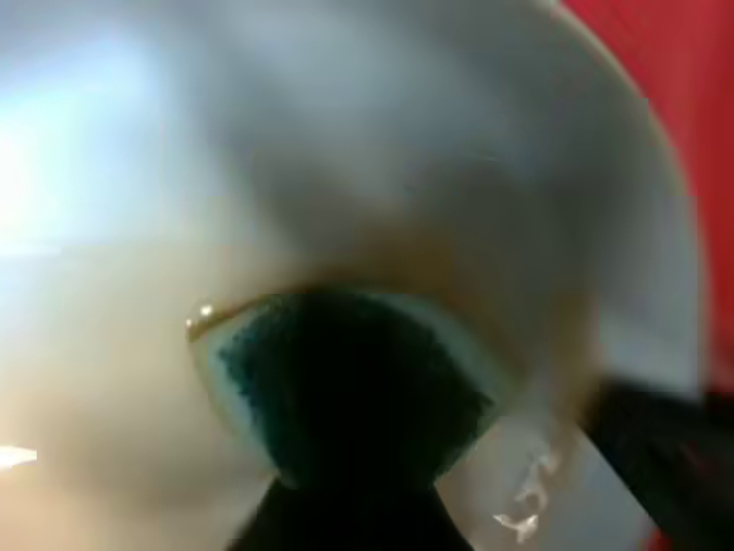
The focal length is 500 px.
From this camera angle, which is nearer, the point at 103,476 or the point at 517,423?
the point at 103,476

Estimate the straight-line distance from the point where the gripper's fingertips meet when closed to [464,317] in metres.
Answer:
0.034

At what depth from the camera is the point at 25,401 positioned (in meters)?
0.078

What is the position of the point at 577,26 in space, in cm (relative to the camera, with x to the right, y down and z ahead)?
(4.0, -4.8, 9.6)

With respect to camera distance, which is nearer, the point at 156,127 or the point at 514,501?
the point at 156,127

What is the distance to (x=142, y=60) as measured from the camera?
6.8cm

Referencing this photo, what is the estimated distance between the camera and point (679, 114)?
11.1 cm

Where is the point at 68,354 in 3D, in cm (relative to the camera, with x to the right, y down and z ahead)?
(-4.8, 1.3, 7.8)

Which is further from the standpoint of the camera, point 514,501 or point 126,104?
point 514,501

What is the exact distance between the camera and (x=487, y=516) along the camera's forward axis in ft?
0.388

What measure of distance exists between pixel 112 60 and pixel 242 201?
0.086 ft

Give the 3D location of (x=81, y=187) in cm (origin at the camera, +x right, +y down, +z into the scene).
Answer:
(-4.1, -1.3, 7.0)

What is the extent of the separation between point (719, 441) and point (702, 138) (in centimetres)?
6.8

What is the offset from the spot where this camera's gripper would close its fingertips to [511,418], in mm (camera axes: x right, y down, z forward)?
(35, -2, 17)

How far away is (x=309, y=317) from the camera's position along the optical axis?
0.087m

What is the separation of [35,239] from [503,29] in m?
0.084

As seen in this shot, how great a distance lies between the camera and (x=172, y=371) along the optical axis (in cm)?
8.6

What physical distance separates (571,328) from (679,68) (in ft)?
0.199

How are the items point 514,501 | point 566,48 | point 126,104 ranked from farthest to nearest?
point 514,501
point 566,48
point 126,104

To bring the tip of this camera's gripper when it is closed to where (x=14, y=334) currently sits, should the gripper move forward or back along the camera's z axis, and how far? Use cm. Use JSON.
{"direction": "back", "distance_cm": 2.2}

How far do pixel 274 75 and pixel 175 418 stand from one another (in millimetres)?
61

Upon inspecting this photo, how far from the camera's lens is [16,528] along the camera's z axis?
8.4 centimetres

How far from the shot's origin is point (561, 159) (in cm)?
10.0

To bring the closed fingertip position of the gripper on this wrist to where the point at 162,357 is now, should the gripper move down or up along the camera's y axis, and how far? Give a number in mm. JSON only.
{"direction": "up", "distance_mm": 20}

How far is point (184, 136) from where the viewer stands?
73 mm

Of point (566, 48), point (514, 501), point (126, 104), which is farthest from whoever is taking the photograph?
point (514, 501)
